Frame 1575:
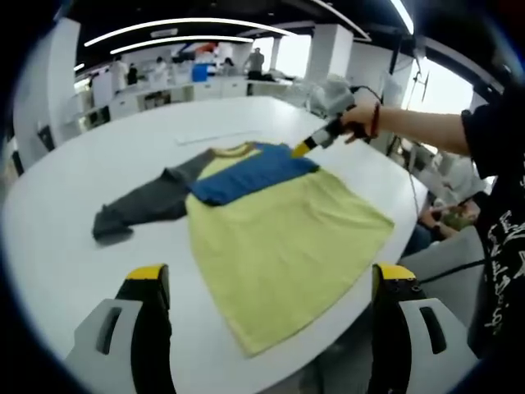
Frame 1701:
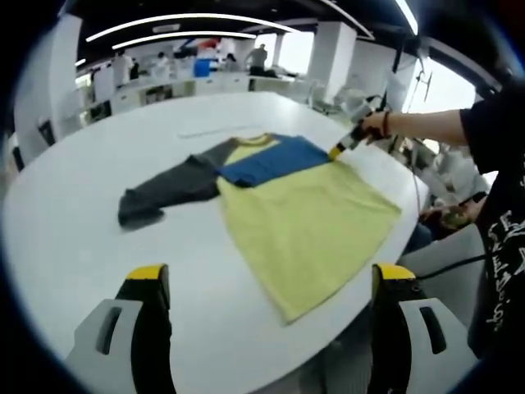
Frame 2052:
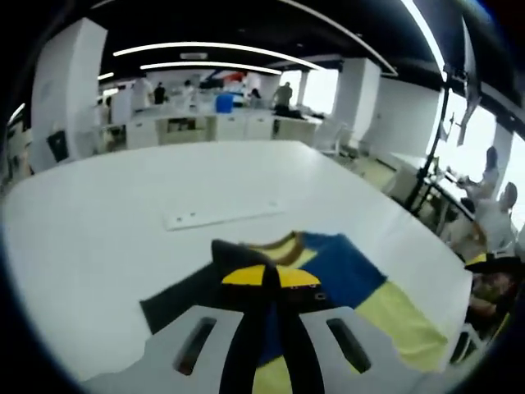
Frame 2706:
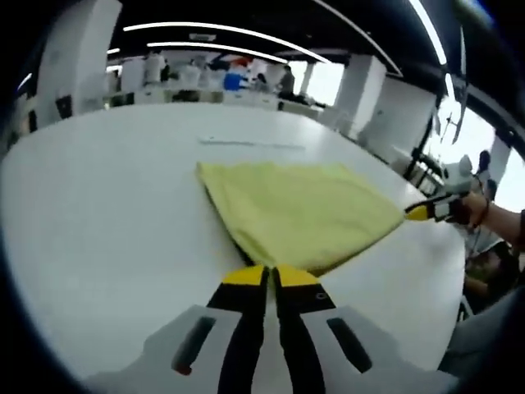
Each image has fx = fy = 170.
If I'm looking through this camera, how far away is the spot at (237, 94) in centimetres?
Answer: 197.3 centimetres
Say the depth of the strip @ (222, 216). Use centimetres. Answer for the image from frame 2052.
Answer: 37.3 centimetres
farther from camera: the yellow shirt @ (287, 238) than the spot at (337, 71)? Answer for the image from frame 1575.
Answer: Nope
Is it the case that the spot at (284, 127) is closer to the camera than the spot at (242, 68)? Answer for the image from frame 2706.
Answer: Yep
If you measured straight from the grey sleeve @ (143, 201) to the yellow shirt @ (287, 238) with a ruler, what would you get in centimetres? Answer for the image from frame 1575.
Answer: 27.6 centimetres
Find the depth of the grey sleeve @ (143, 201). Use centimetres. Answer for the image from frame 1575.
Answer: 27.3 centimetres
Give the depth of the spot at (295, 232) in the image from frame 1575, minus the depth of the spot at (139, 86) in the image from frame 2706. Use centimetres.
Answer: -112.4 centimetres
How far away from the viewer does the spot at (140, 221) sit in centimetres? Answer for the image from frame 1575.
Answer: 24.2 centimetres
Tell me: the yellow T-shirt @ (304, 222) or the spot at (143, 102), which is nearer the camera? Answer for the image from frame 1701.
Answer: The yellow T-shirt @ (304, 222)
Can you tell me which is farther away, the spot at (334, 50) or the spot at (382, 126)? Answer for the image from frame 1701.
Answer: The spot at (334, 50)
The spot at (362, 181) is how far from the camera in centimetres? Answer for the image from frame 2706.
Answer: 38.6 centimetres
